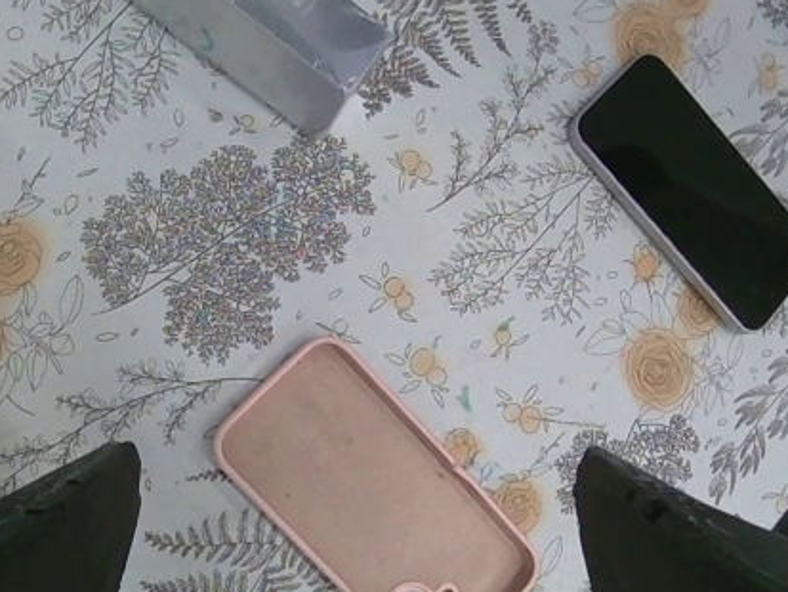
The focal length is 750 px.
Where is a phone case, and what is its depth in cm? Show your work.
Pixel: (327, 453)
Opposite edges: (320, 566), (441, 447)
Span in pixels = √((441 − 320)² + (566 − 447)²) = 170 px
True span ≈ 7.5 cm
Depth = focal length × true span ÷ span in pixels = 750 × 7.5 ÷ 170 = 33.1 cm
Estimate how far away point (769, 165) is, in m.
0.406
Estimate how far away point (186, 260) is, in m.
0.319
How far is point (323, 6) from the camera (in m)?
0.293
